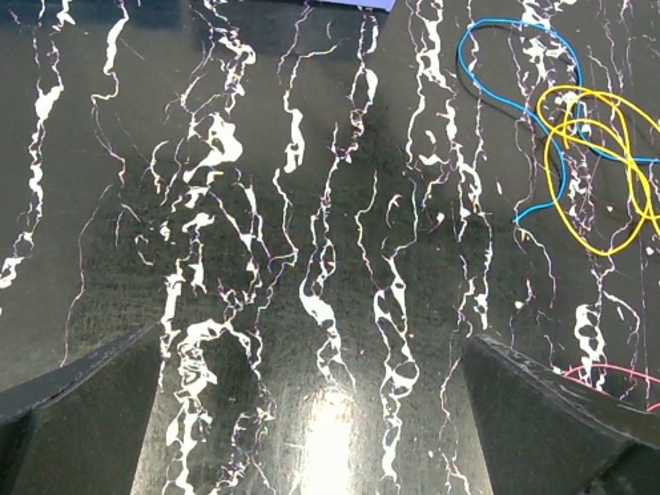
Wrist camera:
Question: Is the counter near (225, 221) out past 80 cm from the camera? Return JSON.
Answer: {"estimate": false}

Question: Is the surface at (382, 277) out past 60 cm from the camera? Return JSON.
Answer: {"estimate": false}

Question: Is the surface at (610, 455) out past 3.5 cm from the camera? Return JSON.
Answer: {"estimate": true}

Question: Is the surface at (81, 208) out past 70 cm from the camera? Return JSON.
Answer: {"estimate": false}

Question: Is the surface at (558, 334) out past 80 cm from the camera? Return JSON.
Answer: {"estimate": false}

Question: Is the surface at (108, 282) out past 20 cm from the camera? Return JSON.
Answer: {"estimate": true}

